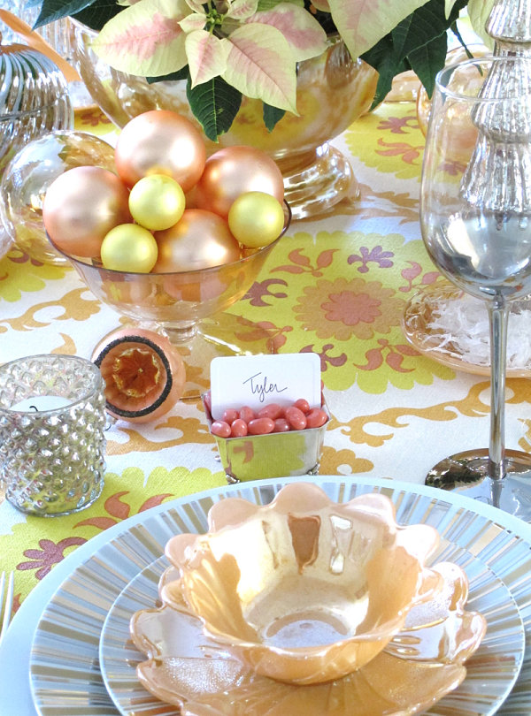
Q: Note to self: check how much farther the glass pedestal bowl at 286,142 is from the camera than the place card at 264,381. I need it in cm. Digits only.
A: 27.5
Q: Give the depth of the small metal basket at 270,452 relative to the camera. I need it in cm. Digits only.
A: 97.2
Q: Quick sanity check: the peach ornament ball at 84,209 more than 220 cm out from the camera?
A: no
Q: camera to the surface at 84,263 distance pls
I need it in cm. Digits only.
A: 104.3
